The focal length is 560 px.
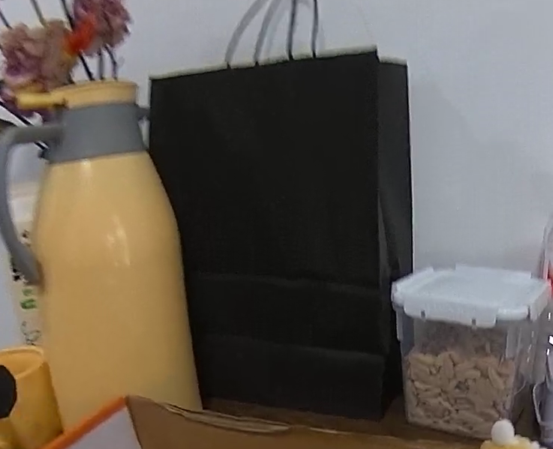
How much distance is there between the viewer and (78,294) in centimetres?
43.6

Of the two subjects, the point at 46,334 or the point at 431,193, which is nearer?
the point at 46,334

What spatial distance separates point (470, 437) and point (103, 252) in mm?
345

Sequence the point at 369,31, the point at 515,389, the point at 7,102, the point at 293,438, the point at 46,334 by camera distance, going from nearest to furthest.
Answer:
the point at 293,438, the point at 515,389, the point at 46,334, the point at 7,102, the point at 369,31

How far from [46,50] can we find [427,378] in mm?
469

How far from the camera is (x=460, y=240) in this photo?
550 mm

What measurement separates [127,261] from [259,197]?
139 mm

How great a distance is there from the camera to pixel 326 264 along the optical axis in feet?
1.609

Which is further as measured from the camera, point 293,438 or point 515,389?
point 515,389

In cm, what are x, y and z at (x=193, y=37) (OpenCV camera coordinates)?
(-10.7, -22.9, 65.2)

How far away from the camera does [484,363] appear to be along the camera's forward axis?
415 millimetres

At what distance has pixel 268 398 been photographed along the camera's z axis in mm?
536

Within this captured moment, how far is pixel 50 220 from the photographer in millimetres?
435

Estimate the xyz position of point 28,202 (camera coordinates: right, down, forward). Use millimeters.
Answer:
(-279, -36, 587)

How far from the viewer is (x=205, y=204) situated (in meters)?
0.553

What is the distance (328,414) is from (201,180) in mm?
259

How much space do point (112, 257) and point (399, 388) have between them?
292 mm

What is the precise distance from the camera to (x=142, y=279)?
0.452m

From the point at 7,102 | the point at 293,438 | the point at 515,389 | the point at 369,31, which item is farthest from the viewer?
the point at 369,31

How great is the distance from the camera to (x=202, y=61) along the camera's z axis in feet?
2.136

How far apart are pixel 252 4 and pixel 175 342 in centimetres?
38.3

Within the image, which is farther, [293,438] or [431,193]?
[431,193]

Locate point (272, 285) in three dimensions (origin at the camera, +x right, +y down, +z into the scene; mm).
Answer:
(-4, 56, 521)
